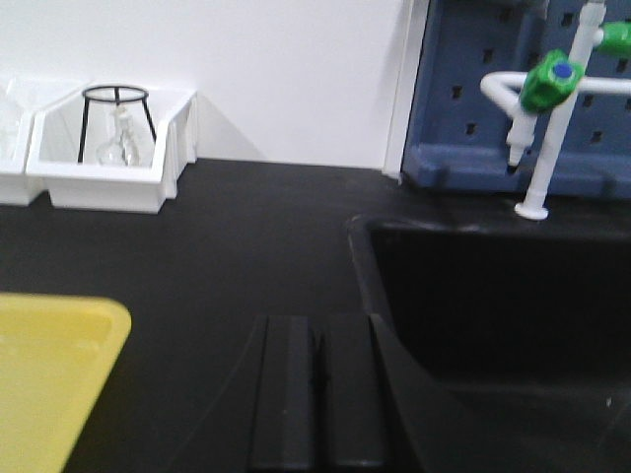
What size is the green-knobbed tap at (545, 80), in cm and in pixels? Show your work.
Real size: about 3.9 cm
Edges: (532, 69), (564, 98)
Apparent size = sqrt((564 - 532)^2 + (98 - 69)^2) = 43 px
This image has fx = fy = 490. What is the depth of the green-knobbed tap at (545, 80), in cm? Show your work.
Depth = focal length * real size / apparent size = 490 * 3.9 / 43 = 44.4 cm
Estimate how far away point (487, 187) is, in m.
0.736
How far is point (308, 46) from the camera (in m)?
0.742
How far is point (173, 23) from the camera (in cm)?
72.1
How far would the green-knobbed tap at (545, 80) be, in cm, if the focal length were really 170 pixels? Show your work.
Depth = focal length * real size / apparent size = 170 * 3.9 / 43 = 15.4 cm
